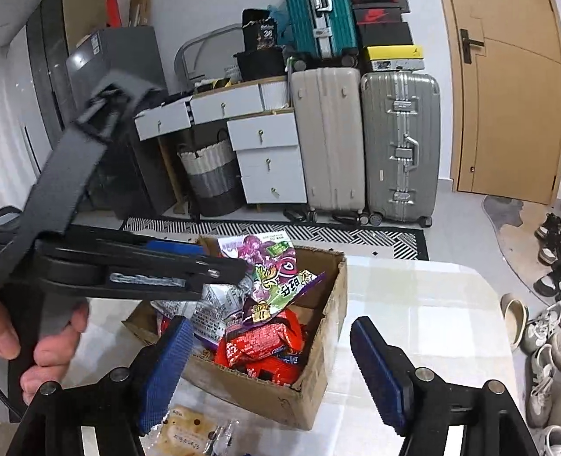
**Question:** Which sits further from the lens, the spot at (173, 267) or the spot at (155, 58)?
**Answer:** The spot at (155, 58).

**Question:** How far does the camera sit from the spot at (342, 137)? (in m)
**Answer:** 1.33 meters.

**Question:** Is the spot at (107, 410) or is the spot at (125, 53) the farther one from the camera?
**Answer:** The spot at (125, 53).

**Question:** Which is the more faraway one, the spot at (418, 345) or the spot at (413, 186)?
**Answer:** The spot at (413, 186).

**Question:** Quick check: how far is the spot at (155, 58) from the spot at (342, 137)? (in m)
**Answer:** 1.75 meters.

